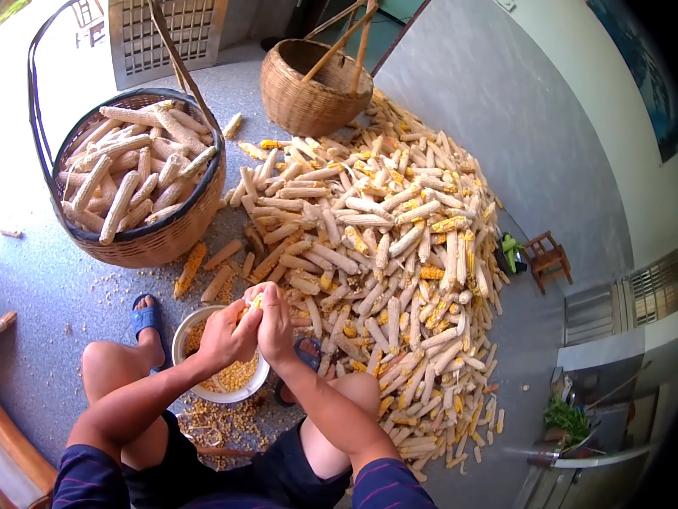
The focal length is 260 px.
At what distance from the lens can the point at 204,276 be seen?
0.81m

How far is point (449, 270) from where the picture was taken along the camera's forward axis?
32.76 inches

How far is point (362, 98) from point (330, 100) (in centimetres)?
16.1

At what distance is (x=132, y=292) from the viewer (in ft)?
2.23

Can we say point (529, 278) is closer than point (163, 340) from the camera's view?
No

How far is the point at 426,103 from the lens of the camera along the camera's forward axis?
168.5 centimetres

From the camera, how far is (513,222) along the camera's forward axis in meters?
2.18

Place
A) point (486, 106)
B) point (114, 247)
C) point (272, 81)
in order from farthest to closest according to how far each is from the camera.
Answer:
point (486, 106)
point (272, 81)
point (114, 247)

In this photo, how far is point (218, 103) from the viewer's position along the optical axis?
3.449 ft

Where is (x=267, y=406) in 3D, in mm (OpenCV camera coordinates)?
(-230, 517, 757)

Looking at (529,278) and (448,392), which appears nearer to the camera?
(448,392)

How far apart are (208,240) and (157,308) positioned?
0.32m

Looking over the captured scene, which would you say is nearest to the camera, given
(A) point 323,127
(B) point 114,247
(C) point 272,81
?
(B) point 114,247

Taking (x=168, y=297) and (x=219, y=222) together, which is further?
(x=219, y=222)

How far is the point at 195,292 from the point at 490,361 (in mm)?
1634

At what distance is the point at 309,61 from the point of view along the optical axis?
1.13 metres

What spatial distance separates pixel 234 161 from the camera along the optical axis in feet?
3.34

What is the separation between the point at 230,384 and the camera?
24.34 inches

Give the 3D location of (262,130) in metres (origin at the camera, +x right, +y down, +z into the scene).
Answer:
(-0.364, -0.616, 1.150)

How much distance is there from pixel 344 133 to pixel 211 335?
1.34 m

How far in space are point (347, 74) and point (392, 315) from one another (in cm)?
124.9

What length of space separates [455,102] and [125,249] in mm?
2104

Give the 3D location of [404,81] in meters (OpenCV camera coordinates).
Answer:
(0.521, -1.263, 1.576)
